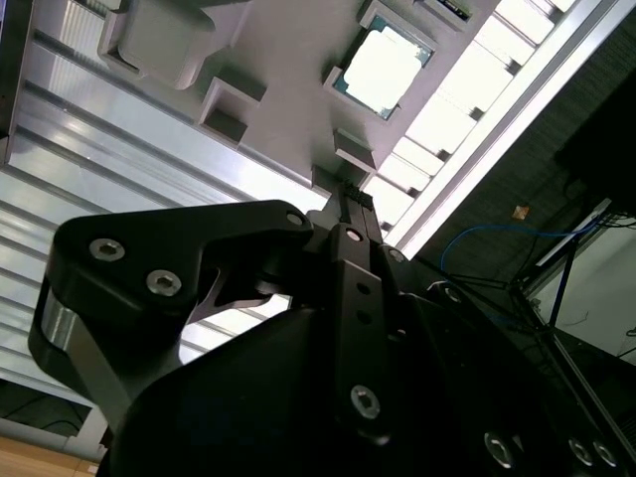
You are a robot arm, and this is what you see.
Of the spot at pixel <447, 271> and the spot at pixel <547, 350>, which is a longer way from the camera?
Answer: The spot at pixel <447, 271>
How far off is the spot at pixel <555, 341> from whoever took this picture in centimetres?
Answer: 109.6 cm
How far does the spot at pixel <581, 270> lie from the point of view of this shot in centimetres?
Answer: 122.2 cm
Work out how far the spot at pixel <71, 426> is from the camera's viewpoint. In centimetres, please.
Answer: 123.7 cm
